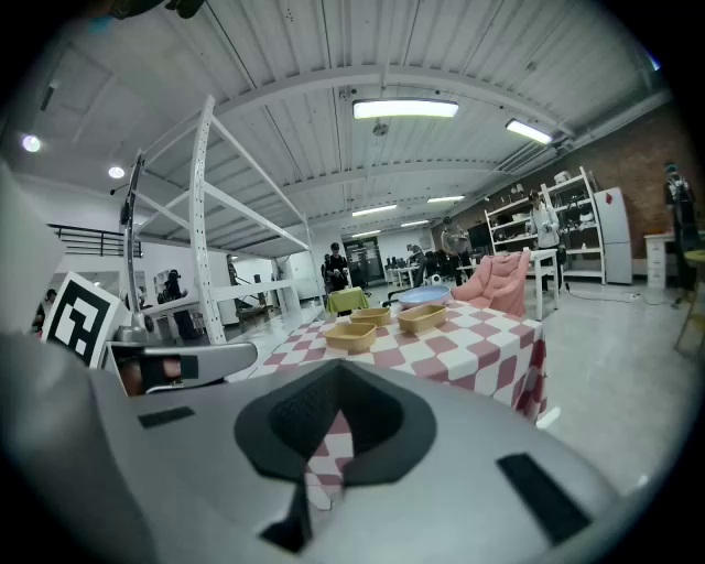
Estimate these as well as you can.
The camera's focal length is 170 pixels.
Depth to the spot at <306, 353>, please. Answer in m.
0.51 m
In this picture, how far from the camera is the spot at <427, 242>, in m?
5.44 m
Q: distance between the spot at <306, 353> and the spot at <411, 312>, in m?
0.40 m
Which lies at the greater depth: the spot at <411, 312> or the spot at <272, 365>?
the spot at <411, 312>
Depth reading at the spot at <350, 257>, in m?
5.45 m
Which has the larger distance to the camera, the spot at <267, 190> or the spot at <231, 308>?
the spot at <231, 308>
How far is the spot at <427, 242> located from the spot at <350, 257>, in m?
2.80 m
